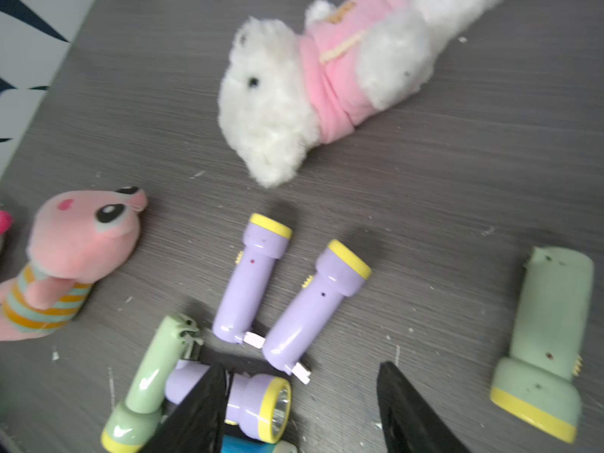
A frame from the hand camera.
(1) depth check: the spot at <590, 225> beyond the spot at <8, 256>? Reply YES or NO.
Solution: NO
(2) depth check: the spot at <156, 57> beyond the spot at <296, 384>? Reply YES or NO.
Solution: YES
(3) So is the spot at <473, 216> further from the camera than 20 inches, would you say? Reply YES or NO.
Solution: NO
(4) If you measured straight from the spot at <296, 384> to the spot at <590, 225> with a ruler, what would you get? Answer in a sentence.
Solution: The vector from the spot at <296, 384> to the spot at <590, 225> has a length of 11.4 inches.
